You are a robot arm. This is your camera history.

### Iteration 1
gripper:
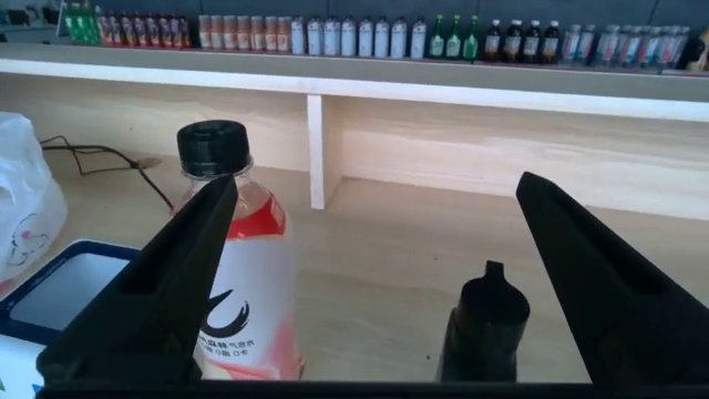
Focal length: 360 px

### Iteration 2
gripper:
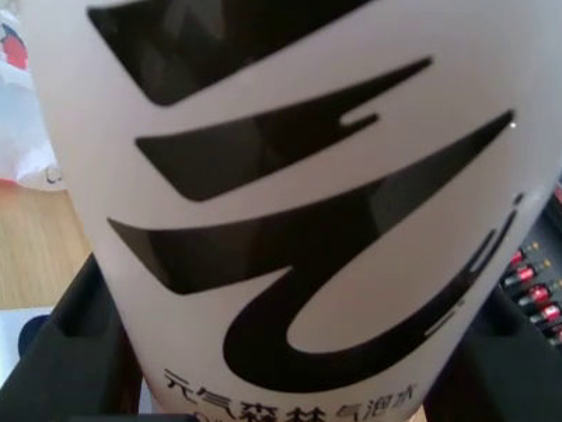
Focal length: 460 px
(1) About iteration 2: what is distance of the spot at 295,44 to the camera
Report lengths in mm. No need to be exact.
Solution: Roughly 42 millimetres
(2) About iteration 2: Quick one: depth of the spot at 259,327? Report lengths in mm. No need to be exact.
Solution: Roughly 61 millimetres
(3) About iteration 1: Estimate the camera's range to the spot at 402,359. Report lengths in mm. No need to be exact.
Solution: Roughly 269 millimetres
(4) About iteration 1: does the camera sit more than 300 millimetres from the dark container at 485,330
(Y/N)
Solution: N
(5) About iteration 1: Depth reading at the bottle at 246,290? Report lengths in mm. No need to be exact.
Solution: Roughly 166 millimetres
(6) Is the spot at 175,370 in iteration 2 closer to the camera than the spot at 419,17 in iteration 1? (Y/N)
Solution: Y
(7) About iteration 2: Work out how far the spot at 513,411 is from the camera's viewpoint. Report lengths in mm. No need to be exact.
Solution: Roughly 70 millimetres
